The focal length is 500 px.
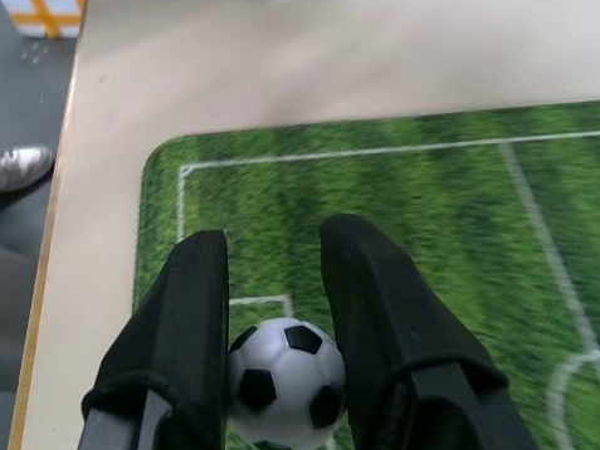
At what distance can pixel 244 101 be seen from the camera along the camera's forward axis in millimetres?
179

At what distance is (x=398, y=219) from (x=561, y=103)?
0.247 feet

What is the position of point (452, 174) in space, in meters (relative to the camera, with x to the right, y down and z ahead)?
(0.048, -0.016, 0.161)

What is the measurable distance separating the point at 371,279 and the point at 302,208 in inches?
3.22

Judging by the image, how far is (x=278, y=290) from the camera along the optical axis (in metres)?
0.142

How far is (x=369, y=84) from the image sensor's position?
183 millimetres

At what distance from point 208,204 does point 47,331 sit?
0.191ft

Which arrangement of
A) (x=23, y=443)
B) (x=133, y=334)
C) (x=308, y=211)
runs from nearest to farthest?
1. (x=133, y=334)
2. (x=23, y=443)
3. (x=308, y=211)

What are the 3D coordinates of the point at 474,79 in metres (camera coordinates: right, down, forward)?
(0.063, -0.053, 0.184)

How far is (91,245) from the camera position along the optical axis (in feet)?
0.471

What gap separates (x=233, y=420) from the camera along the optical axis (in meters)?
0.079

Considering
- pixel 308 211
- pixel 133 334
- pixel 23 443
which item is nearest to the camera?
pixel 133 334

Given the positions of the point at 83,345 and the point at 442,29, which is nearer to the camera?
the point at 83,345

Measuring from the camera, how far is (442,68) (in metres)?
0.187

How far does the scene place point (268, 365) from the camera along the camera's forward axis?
0.252ft

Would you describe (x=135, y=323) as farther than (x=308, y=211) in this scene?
No

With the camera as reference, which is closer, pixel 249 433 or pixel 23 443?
pixel 249 433

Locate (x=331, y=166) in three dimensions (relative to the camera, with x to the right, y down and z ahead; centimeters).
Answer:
(1.0, -1.9, 16.3)

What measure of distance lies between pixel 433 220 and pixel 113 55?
13.5 cm

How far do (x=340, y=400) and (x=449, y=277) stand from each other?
76 mm

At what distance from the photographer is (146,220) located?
149 millimetres

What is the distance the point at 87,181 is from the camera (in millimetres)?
155

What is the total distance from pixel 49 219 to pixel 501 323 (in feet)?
0.436
